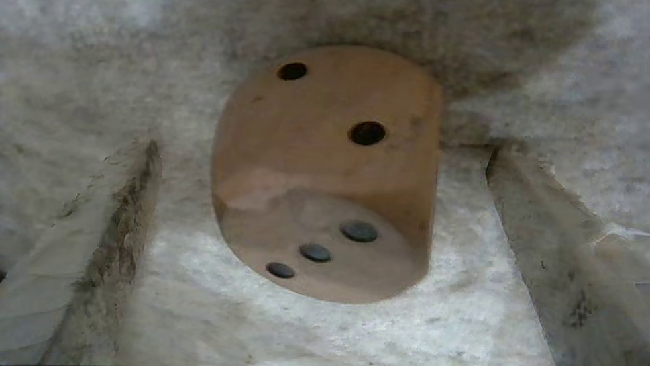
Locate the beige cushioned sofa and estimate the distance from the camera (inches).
This image doesn't seem to have a beige cushioned sofa in it.
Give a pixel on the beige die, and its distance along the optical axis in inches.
(327, 172), 3.1 in
